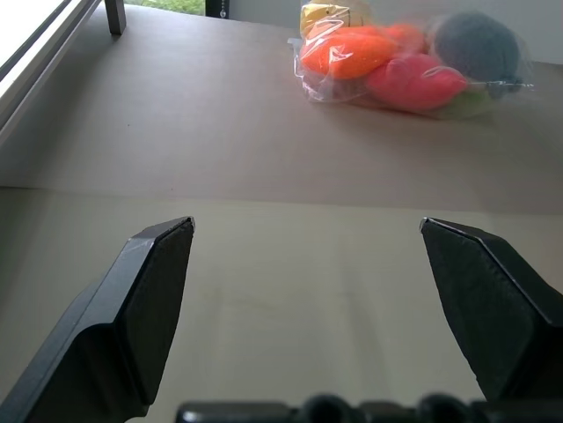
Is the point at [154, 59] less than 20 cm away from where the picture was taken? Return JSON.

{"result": false}

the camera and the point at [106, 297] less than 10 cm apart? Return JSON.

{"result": true}

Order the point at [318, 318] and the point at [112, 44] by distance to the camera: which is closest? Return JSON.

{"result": "point at [318, 318]"}

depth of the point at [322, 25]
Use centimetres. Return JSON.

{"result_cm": 36.1}

